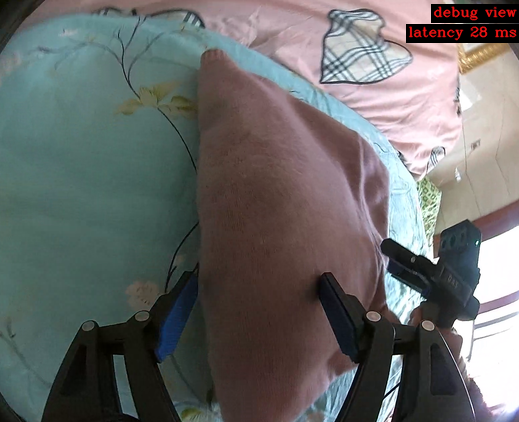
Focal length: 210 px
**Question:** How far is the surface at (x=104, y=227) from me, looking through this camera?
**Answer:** 10.9 centimeters

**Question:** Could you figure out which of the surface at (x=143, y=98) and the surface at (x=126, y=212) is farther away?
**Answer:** the surface at (x=143, y=98)

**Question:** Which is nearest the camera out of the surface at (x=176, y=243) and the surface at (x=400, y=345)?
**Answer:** the surface at (x=400, y=345)

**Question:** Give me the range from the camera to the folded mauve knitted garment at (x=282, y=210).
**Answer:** 12.2 centimeters

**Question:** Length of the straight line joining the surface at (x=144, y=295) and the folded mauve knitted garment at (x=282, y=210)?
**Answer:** 11.0 centimeters

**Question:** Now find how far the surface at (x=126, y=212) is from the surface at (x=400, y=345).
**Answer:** 17.5 centimeters

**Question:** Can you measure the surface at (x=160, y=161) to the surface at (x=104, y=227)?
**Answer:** 6.5 centimeters

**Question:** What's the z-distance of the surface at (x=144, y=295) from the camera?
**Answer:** 11.7 centimeters

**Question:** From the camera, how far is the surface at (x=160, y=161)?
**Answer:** 14.3 centimeters

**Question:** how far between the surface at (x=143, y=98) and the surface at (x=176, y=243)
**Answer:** 13.5 centimeters

